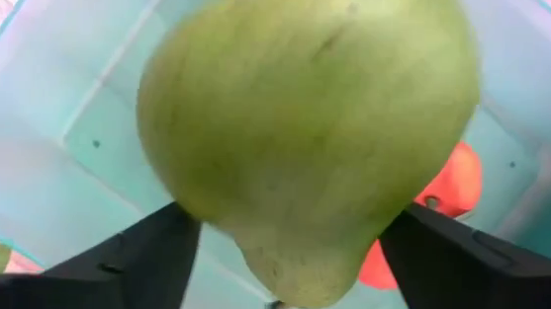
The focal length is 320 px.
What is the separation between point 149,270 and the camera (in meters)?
0.07

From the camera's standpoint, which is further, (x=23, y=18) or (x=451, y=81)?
(x=23, y=18)

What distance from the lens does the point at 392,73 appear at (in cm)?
6.8

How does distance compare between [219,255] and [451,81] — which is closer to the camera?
[451,81]

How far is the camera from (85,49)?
17.0 centimetres

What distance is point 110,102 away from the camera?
17.3 cm

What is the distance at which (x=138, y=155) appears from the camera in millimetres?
178

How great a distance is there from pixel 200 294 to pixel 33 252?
3.96 inches

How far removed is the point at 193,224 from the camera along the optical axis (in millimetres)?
93

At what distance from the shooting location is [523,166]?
7.78 inches

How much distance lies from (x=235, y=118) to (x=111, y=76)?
0.440ft

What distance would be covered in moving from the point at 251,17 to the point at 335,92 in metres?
0.02

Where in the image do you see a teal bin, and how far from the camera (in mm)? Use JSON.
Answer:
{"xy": [68, 127], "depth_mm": 174}

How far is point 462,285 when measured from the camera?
68 millimetres

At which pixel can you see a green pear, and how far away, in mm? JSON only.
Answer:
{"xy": [316, 127], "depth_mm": 70}

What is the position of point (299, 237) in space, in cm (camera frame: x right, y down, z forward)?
(0.6, 2.3, 8.8)

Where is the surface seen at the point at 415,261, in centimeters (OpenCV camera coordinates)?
(3.6, 2.8, 8.4)

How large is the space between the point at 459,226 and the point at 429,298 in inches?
0.75
